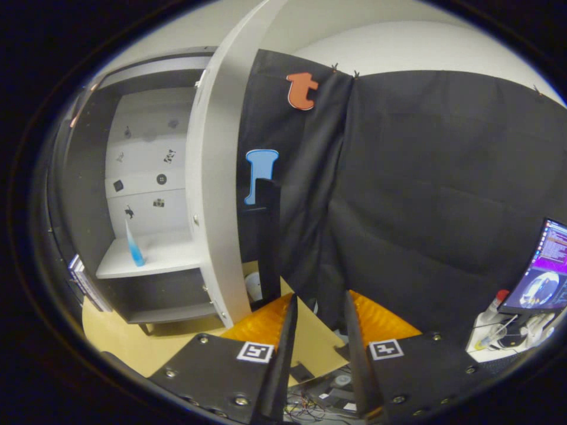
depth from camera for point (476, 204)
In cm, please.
Point (476, 204) lies at roughly 36.3 centimeters from the camera.
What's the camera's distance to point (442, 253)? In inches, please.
Point (442, 253) sits 18.6 inches from the camera.
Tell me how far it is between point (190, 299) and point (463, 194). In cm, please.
The direct distance between point (190, 299) and point (463, 194) works out to 96.7 centimeters.
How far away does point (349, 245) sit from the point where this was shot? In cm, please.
Point (349, 245) has a depth from the camera of 83.0 centimeters.
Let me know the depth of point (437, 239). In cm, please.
Looking through the camera, point (437, 239) is about 49.0 centimeters away.
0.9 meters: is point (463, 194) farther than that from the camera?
no
